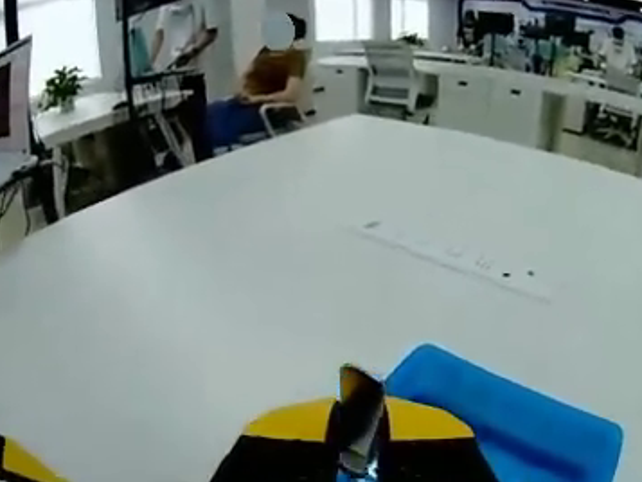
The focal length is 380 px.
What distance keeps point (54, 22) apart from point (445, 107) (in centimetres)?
408.0

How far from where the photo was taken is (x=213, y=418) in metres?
0.28

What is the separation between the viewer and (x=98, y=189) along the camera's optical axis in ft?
8.03

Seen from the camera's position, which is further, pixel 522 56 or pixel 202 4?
pixel 522 56

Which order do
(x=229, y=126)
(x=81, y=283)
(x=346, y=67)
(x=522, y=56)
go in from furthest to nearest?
(x=522, y=56) → (x=346, y=67) → (x=229, y=126) → (x=81, y=283)

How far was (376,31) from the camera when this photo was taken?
533.9 cm

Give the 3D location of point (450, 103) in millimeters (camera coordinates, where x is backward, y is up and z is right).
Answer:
(-2504, 992, 928)

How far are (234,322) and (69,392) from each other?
0.19m

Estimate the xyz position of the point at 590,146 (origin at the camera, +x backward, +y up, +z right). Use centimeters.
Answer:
(-333.1, 100.5, 296.5)

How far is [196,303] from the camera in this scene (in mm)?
408

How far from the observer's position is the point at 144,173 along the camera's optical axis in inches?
90.24

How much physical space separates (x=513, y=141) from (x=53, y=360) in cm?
264.4

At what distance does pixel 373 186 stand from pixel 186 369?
45.1cm

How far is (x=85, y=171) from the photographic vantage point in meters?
2.24

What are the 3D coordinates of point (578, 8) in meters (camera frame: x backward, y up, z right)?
(-3.788, 3.350, 3.680)

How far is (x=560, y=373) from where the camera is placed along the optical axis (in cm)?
28.1

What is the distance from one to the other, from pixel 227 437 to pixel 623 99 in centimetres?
288.0

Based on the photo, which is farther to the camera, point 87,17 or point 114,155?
point 87,17

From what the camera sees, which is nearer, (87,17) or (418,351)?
(418,351)

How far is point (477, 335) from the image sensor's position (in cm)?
33.9

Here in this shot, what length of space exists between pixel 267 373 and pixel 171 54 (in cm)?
268.8

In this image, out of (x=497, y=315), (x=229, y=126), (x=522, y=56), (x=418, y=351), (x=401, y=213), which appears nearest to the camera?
(x=418, y=351)

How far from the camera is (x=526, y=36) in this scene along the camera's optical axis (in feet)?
13.16
